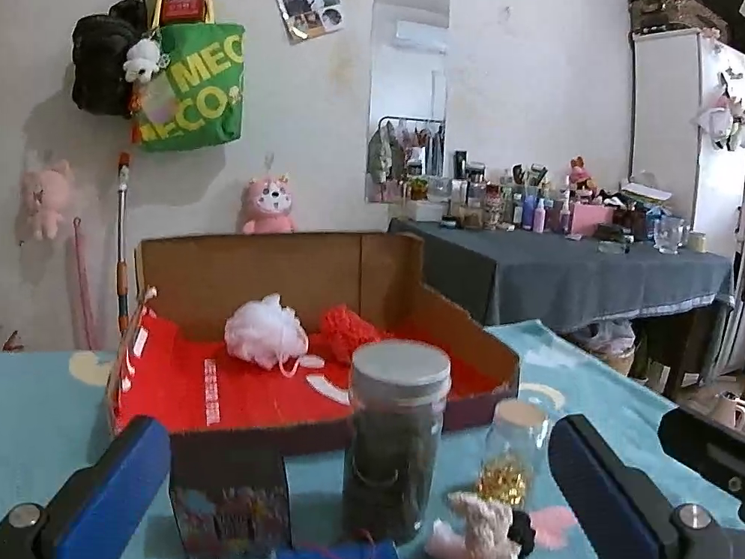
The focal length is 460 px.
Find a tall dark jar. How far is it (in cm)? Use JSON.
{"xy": [396, 442], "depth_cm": 24.3}
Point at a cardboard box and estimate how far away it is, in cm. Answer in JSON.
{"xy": [477, 341], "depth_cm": 46.4}
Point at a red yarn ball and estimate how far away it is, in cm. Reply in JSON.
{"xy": [350, 331], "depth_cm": 52.3}
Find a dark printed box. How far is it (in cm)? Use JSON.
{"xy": [231, 506], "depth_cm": 23.1}
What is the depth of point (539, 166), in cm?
174.2
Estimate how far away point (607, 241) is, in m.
1.473
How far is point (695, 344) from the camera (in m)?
1.426
